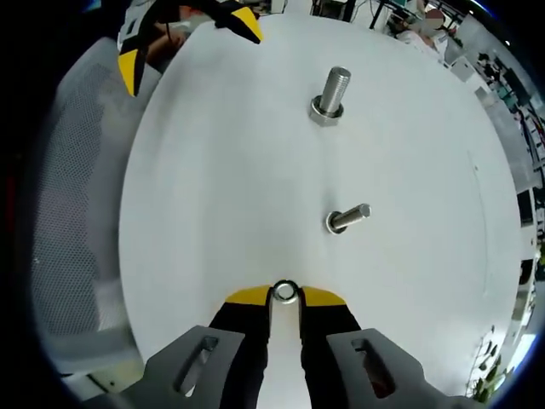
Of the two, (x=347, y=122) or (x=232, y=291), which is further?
(x=347, y=122)

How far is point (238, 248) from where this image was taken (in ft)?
0.485

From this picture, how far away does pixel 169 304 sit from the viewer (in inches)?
5.27

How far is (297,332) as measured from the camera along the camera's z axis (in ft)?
0.436

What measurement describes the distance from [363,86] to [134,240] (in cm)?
35.1

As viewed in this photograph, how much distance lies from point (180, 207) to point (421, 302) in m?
0.279

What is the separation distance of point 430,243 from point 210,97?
31.7cm

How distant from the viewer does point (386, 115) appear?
18.6 cm

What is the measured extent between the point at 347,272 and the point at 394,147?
153 mm

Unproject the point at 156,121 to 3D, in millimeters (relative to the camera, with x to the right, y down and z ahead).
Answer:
(-159, -113, 175)

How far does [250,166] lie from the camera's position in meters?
0.163

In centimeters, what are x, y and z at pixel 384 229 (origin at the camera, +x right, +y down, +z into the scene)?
(10.3, 2.1, 15.4)

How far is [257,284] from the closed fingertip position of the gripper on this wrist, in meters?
0.027

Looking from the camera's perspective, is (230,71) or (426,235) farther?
(230,71)

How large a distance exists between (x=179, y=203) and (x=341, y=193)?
15.3 cm

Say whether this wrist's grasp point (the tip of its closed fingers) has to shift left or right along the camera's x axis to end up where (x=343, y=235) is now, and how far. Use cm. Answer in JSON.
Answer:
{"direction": "right", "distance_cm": 5.4}

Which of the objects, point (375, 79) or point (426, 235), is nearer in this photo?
point (426, 235)

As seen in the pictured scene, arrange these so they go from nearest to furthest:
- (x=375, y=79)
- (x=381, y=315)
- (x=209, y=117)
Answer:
1. (x=381, y=315)
2. (x=209, y=117)
3. (x=375, y=79)

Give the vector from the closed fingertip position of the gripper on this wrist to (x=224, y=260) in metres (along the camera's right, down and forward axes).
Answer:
(-0.050, -0.018, 0.020)

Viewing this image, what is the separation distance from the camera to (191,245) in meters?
0.147

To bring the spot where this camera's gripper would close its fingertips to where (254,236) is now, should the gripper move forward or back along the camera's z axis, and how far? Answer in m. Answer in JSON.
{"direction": "forward", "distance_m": 0.025}

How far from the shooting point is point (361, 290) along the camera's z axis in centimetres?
14.2

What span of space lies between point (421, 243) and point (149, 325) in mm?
313

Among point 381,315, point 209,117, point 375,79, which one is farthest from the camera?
point 375,79

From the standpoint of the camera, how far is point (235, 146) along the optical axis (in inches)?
6.59

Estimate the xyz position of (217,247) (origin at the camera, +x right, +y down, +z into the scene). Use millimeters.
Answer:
(-52, 34, 147)

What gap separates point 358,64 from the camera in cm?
21.1
